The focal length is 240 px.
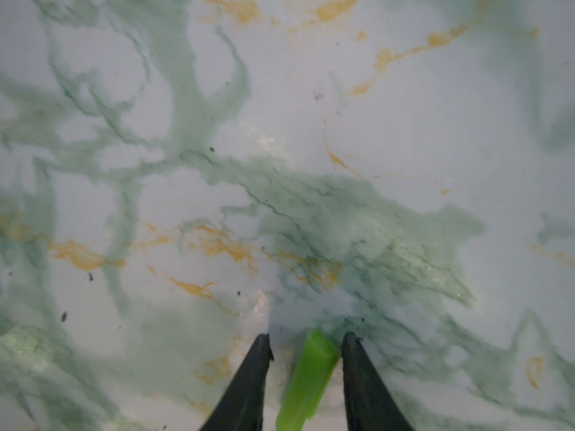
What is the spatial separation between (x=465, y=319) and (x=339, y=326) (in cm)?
4.7

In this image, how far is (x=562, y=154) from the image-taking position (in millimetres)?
73

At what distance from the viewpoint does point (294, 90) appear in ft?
0.28

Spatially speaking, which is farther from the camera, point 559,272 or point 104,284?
point 104,284

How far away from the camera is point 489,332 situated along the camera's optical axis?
86 mm

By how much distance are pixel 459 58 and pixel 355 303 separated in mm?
89

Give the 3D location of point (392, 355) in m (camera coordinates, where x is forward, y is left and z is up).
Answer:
(0.094, -0.042, -0.052)

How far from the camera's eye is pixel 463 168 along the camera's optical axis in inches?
3.14

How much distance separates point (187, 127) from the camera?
0.10 metres

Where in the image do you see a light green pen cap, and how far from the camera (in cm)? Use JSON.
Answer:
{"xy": [307, 376], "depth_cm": 9.5}

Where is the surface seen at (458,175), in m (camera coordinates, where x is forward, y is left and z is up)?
(0.080, -0.060, 0.013)

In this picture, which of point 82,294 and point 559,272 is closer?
point 559,272

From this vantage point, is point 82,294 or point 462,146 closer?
point 462,146

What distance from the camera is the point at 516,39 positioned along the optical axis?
2.80 inches

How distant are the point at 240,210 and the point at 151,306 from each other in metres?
0.06

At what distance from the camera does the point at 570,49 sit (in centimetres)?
6.9

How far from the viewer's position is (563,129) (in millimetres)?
72
